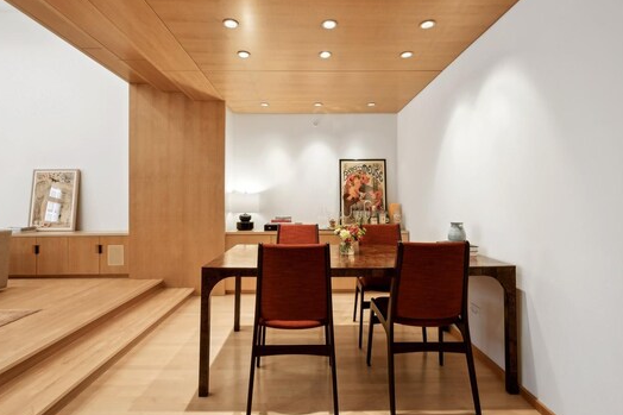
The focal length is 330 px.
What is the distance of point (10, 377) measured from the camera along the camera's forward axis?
2.15 metres

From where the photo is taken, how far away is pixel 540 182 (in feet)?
6.87

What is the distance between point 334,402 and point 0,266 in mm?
4216

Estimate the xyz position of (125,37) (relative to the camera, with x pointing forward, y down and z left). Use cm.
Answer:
(292, -150, 164)

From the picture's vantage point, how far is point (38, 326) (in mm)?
2812

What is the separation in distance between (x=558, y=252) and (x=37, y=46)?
23.2 feet

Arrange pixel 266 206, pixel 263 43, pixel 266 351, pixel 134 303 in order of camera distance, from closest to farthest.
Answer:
pixel 266 351 → pixel 263 43 → pixel 134 303 → pixel 266 206

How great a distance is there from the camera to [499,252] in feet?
8.33

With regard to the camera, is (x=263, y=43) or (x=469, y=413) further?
(x=263, y=43)

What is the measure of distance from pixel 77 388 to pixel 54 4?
2727 millimetres

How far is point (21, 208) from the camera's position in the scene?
16.4 feet

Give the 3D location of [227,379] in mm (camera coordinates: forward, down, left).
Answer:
(2456, 1286, 626)

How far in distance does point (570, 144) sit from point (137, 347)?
3.63 meters

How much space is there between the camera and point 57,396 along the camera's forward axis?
2032 mm

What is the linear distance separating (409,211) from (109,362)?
386 centimetres

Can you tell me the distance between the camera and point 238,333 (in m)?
3.35

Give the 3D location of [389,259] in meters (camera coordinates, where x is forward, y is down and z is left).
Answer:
(2.57, 0.41, -0.60)

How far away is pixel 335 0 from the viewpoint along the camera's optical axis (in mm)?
2288

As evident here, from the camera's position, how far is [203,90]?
4.18 meters

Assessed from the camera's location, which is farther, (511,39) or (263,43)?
(263,43)

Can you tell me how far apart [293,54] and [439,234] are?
2.45m

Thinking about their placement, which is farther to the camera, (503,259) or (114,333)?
(114,333)

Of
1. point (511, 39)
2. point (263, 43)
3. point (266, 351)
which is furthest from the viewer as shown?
point (263, 43)
